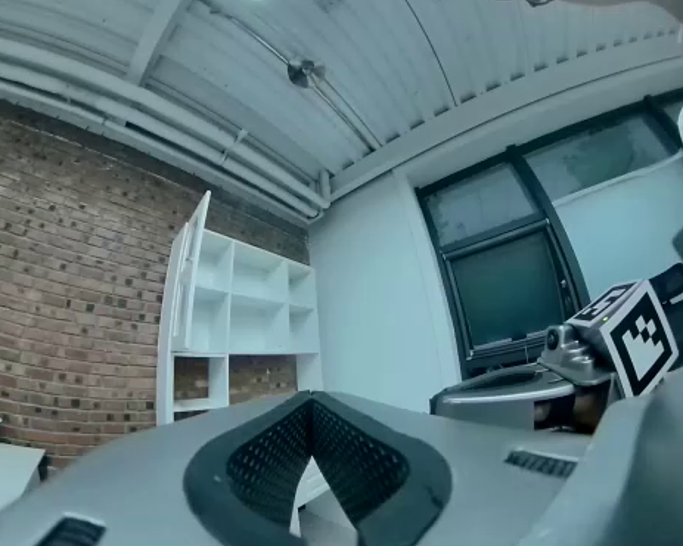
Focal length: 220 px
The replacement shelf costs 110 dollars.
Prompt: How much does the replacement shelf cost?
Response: 110 dollars

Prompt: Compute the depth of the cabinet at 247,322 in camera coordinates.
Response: From the lens, the cabinet at 247,322 is about 1.38 m away.

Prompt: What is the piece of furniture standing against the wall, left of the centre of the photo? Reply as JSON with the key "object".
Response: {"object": "white shelf cabinet"}

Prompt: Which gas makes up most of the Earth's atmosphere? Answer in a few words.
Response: Nitrogen gas

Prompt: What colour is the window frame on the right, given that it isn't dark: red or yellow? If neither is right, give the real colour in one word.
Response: Black

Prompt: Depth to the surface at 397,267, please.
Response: From the viewpoint of this photo, the surface at 397,267 is 1.66 m away.

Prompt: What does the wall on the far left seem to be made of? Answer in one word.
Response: Brick

